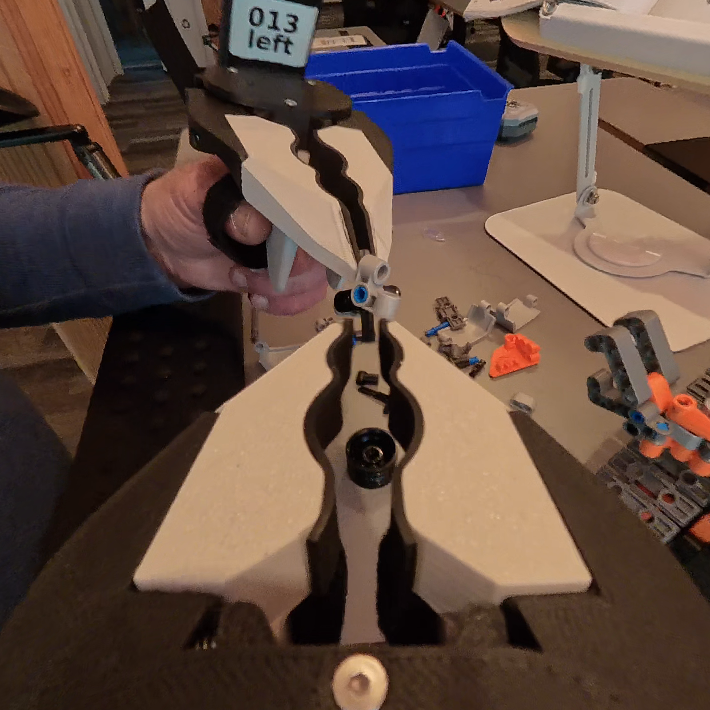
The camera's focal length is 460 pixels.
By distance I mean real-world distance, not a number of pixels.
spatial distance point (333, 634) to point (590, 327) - 28 cm
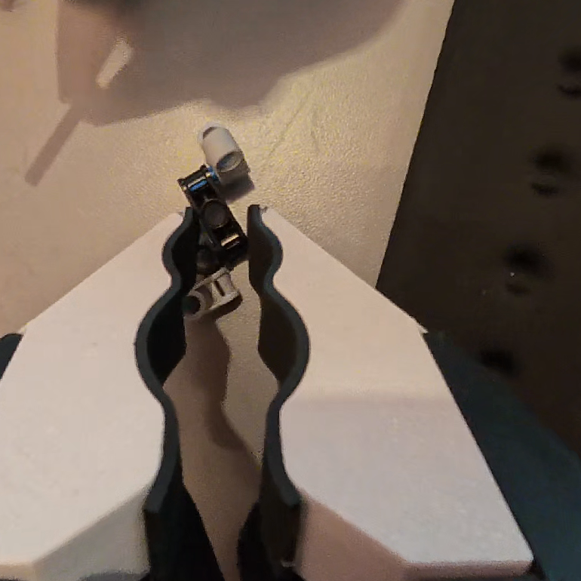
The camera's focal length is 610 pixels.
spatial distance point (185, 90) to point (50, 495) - 12 cm
